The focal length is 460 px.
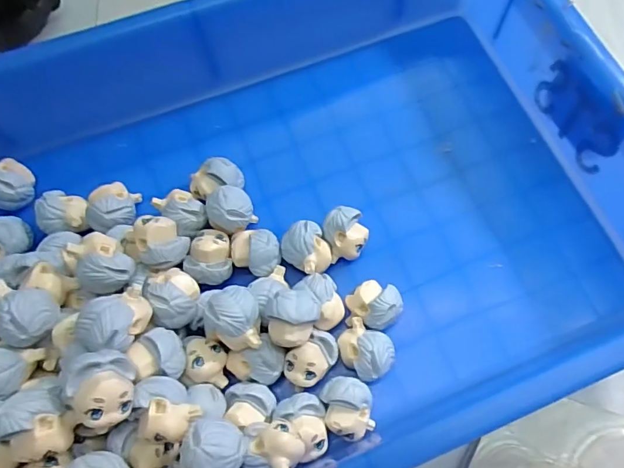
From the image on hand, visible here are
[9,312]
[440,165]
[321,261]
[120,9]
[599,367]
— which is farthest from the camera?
[120,9]

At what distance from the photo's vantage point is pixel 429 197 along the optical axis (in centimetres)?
26.4

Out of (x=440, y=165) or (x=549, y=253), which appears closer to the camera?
(x=549, y=253)

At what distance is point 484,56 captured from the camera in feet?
0.965

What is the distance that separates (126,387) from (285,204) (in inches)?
5.04

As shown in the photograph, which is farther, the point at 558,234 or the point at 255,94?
the point at 255,94

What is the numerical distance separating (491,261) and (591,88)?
102mm

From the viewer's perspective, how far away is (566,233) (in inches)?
9.81

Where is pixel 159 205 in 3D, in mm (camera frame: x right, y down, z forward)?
(-81, -15, 253)

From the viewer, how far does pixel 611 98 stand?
215 millimetres

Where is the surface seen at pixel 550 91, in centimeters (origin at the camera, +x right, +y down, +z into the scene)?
(13.7, -8.2, 25.7)

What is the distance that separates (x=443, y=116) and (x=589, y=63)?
84 mm

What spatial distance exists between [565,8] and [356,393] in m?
0.221

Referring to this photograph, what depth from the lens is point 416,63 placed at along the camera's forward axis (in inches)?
11.73

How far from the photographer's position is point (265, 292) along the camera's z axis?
225mm

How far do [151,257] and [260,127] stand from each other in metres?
0.105

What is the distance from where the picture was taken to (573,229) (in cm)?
25.0

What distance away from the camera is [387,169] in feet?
0.897

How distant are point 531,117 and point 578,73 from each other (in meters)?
0.046

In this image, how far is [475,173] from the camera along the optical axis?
0.268 meters

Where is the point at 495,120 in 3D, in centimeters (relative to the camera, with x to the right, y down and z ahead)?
(11.4, -7.0, 28.0)

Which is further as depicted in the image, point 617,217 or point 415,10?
point 415,10

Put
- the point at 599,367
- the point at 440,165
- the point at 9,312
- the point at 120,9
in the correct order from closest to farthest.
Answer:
the point at 599,367, the point at 9,312, the point at 440,165, the point at 120,9
